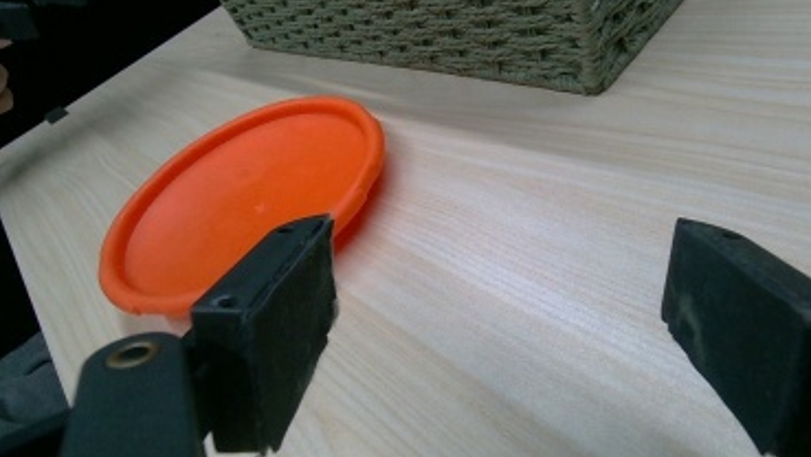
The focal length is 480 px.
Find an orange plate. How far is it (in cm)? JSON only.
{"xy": [282, 168], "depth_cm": 26.3}
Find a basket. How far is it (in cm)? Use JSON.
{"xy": [535, 16], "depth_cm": 21.4}
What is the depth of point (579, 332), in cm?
14.8
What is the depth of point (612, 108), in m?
0.212
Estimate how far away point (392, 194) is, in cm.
22.7
